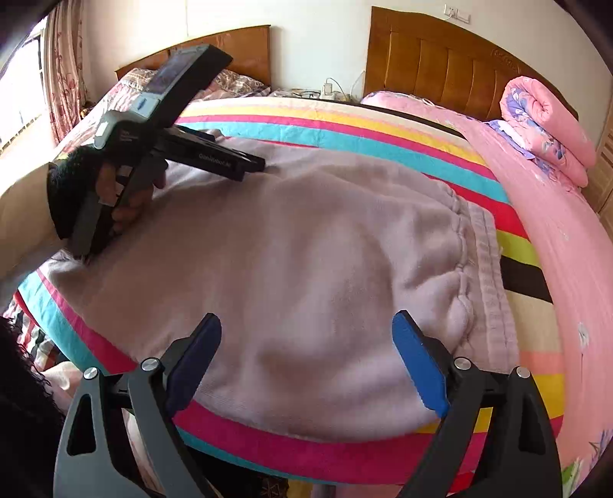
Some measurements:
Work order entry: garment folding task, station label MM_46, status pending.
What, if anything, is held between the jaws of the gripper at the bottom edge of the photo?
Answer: Nothing appears to be held between the gripper's jaws.
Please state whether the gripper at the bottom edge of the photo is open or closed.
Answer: The gripper is open, with its two jaws spread well apart.
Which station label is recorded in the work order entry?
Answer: MM_46
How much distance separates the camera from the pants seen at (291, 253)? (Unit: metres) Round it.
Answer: 0.15 metres
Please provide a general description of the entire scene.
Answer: The photo shows a bedroom with two beds that have brown headboards, one with a multicoloured striped cover and the other with a pink cover and a rolled pink item on it. A mauve garment lies spread on the striped bed. At the left, a hand holds a dark handheld device above the bed.
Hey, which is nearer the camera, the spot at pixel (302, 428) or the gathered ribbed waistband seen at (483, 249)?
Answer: the spot at pixel (302, 428)
